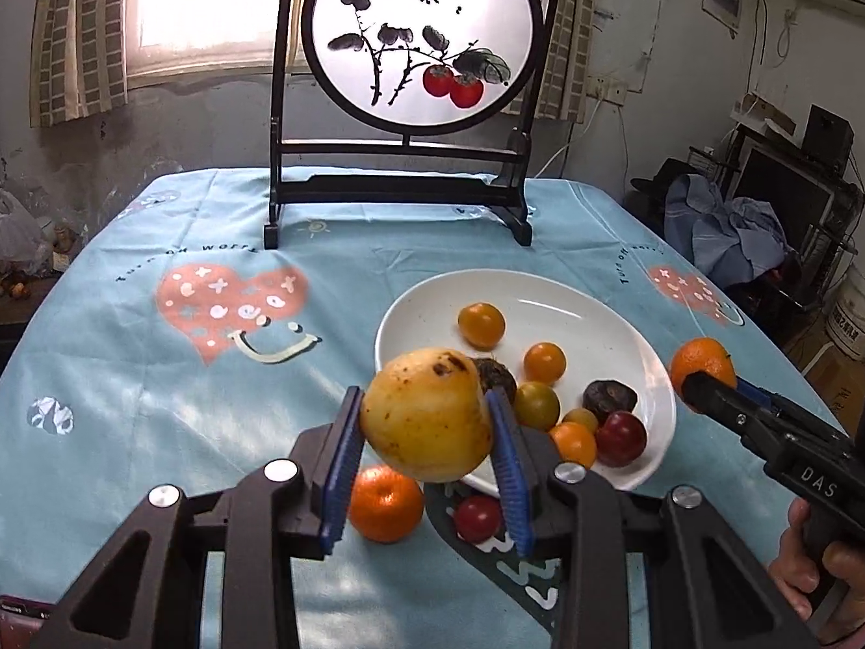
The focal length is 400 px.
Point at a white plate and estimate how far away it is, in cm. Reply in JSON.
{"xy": [580, 305], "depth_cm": 39.4}
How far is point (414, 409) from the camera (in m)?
0.10
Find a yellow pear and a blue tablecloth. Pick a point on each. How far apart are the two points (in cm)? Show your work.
Yellow pear: at (427, 415), depth ≈ 9.7 cm
Blue tablecloth: at (119, 389), depth ≈ 24.2 cm
Gap in the image plane ≈ 24.6 cm
Depth gap = 24.2 − 9.7 = 14.5 cm
Total distance = √(gap in the image plane² + depth gap²) = √(24.6² + 14.5²) = 28.6 cm
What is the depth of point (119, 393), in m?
0.24
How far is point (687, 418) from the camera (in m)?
0.30
